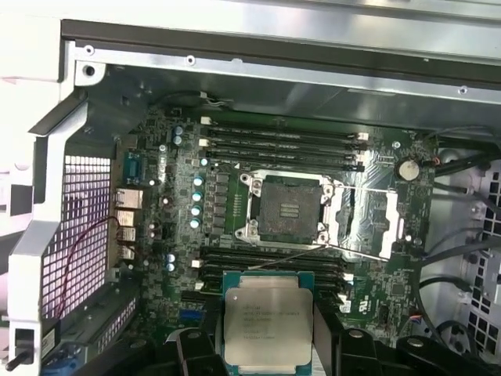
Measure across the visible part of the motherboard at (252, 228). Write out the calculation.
True size ≈ 30.1 cm
Opposite edges: (121, 223), (425, 236)
Size in pixels = √((425 − 121)² + (236 − 223)²) = 304 px
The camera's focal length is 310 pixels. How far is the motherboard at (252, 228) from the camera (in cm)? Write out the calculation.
Distance = focal length × true size / size in pixels = 310 × 30.1 / 304 = 30.7 cm
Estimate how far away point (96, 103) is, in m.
0.178
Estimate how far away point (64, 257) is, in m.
0.208
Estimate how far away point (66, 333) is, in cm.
21.3
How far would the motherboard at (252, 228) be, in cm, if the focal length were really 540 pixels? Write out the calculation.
Distance = focal length × true size / size in pixels = 540 × 30.1 / 304 = 53.5 cm
